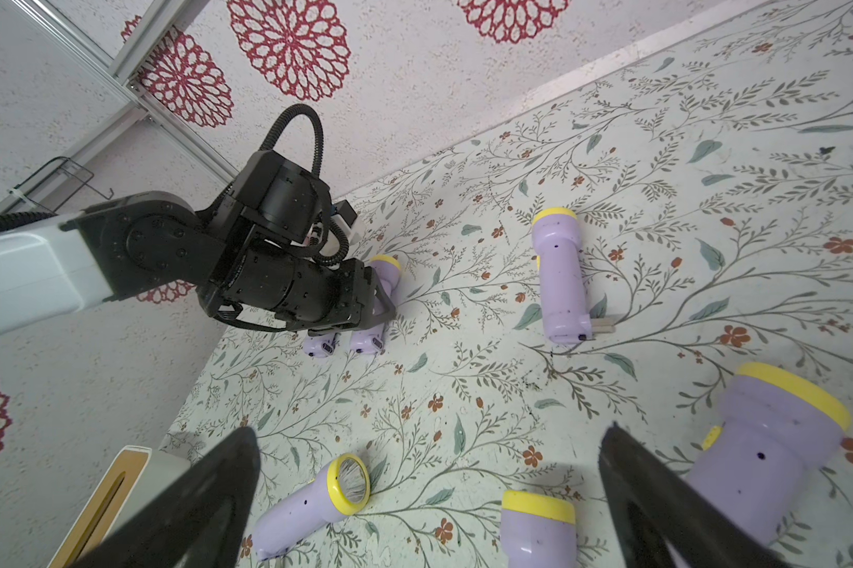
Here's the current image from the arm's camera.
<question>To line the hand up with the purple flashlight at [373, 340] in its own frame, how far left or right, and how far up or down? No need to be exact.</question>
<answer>left: 7 centimetres, down: 19 centimetres</answer>
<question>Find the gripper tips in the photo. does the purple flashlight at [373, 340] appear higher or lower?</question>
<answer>higher</answer>
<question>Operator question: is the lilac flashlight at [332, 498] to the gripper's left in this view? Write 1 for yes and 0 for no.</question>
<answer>1</answer>
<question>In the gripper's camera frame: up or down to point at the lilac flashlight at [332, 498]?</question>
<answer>down</answer>
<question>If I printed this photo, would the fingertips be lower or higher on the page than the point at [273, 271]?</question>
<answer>lower</answer>
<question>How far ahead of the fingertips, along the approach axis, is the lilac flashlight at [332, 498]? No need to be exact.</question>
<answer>approx. 12 centimetres</answer>
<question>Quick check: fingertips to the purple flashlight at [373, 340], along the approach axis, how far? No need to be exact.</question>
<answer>approx. 27 centimetres</answer>
